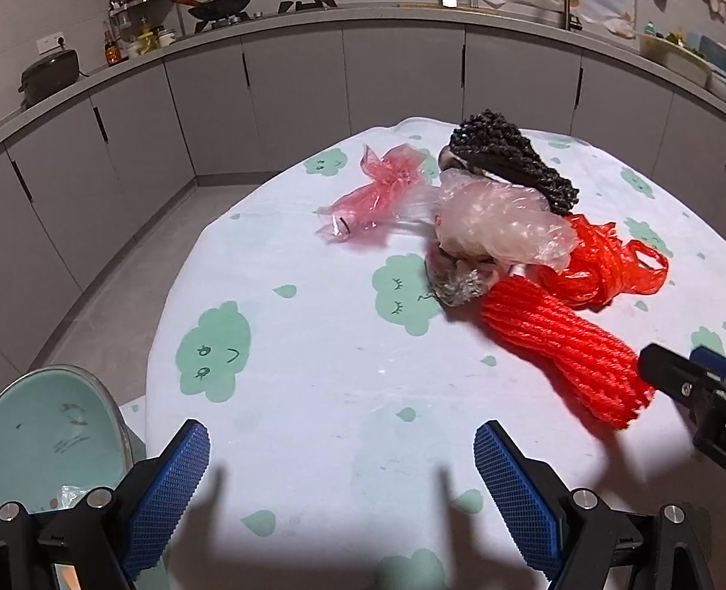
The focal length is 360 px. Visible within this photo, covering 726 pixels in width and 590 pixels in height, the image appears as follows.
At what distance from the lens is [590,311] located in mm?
209

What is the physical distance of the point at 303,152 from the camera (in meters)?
1.461

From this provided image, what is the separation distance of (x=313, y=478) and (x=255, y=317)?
0.102 m

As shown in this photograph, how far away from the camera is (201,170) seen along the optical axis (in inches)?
63.17

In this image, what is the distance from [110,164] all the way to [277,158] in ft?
2.379

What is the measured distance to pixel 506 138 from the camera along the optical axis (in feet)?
0.702

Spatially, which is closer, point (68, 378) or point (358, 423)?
point (358, 423)

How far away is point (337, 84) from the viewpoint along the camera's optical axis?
3.992 feet

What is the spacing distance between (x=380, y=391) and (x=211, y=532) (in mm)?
102

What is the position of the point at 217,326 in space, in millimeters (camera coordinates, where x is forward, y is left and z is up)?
(198, 84, -17)

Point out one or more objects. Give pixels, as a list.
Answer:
- bin (35, 470)

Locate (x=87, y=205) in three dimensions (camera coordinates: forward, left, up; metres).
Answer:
(1.003, 0.984, 0.354)

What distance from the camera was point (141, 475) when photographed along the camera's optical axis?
71 millimetres

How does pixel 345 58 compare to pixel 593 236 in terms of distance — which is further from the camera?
pixel 345 58

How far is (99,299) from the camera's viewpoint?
1.134 meters

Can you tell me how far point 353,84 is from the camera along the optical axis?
1206 millimetres

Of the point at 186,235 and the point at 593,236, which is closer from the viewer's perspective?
the point at 593,236

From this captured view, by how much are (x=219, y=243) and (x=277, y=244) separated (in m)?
0.046
